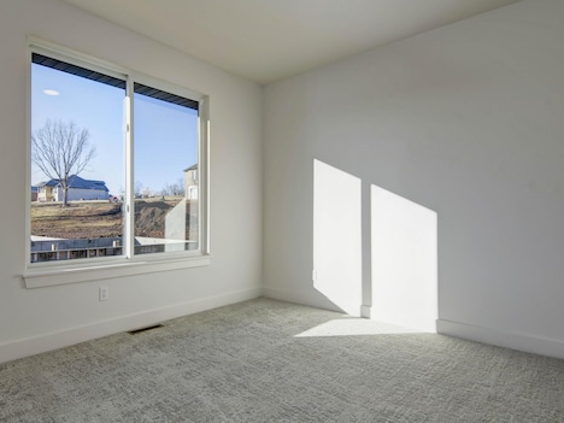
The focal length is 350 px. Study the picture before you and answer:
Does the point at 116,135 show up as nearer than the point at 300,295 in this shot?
Yes

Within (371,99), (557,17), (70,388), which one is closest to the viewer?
(70,388)

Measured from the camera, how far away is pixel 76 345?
2693 millimetres

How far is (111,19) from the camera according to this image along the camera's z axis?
9.83 ft

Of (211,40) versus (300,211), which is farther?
(300,211)

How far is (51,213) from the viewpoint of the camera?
2.71 meters

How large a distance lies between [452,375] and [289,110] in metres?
3.23

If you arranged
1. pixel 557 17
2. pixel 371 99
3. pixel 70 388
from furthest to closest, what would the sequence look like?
pixel 371 99
pixel 557 17
pixel 70 388

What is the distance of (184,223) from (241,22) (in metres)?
2.09

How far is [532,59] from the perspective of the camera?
119 inches

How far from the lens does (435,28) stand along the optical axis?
11.2 feet

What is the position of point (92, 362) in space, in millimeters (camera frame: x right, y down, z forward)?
(-1369, 1083, 2389)

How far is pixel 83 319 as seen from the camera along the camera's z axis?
280cm

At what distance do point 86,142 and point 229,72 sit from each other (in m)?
1.97

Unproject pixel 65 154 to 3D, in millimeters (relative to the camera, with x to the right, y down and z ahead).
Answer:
(-1842, -482, 2827)

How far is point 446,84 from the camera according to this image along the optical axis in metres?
3.37

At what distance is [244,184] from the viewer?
4.44 meters

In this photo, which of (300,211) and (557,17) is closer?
(557,17)

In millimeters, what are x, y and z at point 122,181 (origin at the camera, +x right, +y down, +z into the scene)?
(-1535, -289, 3239)

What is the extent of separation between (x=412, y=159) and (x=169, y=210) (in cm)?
249

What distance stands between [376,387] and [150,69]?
3293mm

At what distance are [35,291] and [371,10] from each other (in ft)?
11.5

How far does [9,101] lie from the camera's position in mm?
2398
